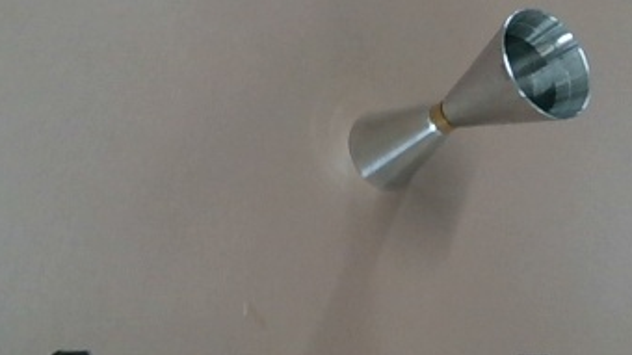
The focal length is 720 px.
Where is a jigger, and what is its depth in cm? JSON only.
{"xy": [465, 118], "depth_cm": 31.1}
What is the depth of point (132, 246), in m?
0.283
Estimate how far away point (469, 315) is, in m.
0.361
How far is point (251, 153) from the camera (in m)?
0.328
